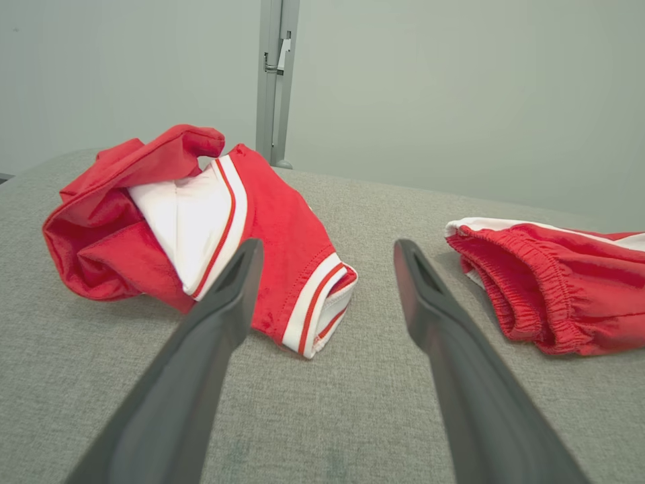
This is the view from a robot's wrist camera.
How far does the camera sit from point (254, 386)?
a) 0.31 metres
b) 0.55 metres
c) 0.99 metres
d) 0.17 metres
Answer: d
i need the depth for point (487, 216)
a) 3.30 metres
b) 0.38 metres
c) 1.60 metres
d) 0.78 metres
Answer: b
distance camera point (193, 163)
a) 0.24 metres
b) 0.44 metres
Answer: a
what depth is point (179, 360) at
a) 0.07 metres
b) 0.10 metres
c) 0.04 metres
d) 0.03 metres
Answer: a
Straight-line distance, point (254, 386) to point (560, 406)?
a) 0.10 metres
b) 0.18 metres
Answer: b
